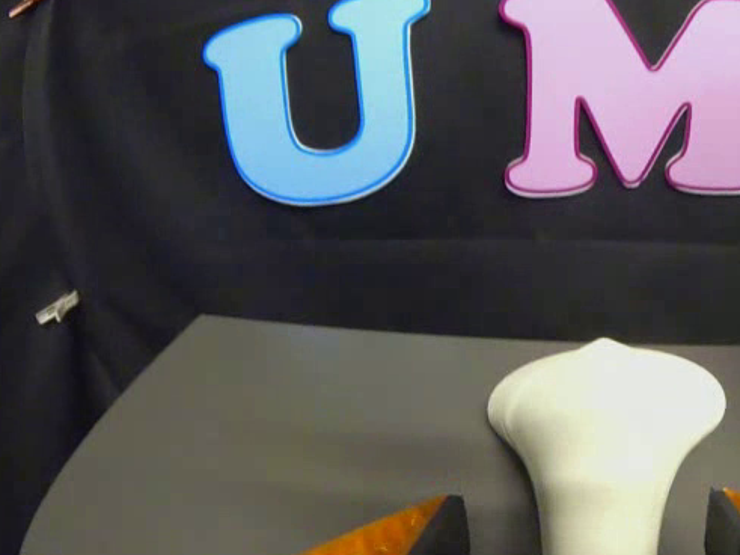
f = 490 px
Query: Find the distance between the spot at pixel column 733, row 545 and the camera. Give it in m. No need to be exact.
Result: 0.08
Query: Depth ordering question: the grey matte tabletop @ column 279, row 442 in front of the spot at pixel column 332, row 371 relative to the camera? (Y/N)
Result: Y
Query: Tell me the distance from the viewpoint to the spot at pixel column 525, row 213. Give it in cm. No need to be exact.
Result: 63
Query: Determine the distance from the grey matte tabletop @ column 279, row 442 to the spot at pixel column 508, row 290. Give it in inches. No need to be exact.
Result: 20
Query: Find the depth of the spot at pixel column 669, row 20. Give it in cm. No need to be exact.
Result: 44
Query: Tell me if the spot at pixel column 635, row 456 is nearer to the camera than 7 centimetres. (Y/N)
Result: N
